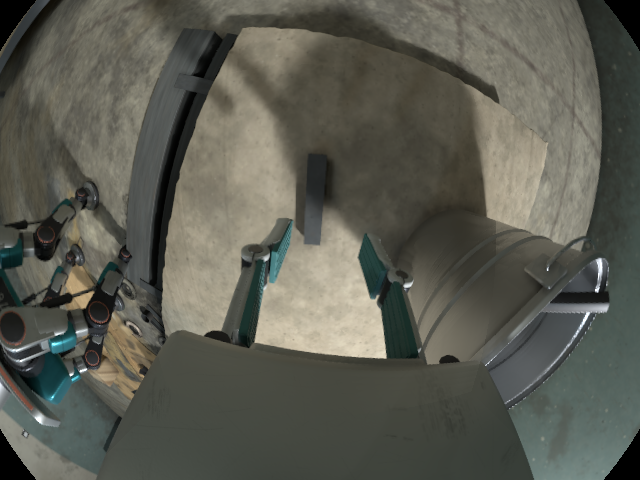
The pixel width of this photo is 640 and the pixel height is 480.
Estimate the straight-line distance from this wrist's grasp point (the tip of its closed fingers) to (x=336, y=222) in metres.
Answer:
0.174

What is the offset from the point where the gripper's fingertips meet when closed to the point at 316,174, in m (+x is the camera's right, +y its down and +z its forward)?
(-0.010, -0.094, 0.117)

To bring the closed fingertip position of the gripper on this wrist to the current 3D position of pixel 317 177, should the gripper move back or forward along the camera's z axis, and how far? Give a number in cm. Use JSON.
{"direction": "forward", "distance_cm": 11.8}

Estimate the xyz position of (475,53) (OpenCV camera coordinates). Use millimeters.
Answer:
(391, -469, 323)

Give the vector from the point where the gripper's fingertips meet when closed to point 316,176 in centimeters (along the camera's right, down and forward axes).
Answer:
(-1.0, -9.1, 11.8)

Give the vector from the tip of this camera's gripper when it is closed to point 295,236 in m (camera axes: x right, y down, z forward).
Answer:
(-0.044, -0.012, 0.177)

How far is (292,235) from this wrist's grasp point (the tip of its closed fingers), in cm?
18.4

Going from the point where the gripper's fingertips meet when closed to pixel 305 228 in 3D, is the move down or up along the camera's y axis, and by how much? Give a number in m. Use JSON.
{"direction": "up", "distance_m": 0.023}

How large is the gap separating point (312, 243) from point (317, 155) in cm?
12.6

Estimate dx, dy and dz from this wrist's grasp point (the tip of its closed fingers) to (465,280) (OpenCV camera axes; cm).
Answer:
(13.6, 3.3, 1.1)

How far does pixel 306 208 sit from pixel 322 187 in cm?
3.7

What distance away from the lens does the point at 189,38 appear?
279 mm

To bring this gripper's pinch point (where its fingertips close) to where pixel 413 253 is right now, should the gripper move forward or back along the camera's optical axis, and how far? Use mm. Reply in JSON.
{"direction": "forward", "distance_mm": 138}

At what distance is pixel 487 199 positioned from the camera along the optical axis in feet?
1.065

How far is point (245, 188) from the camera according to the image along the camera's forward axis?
12.56 inches

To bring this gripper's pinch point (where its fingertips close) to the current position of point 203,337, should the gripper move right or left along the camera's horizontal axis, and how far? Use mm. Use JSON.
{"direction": "left", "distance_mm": 35}

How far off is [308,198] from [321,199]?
0.058 ft

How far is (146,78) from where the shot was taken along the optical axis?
33.9cm

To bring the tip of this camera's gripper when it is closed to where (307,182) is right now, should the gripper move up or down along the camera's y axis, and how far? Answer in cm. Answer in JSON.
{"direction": "up", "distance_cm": 8.4}

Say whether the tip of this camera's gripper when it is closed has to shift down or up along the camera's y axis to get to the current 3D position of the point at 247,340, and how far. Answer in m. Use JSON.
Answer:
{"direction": "down", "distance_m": 0.030}
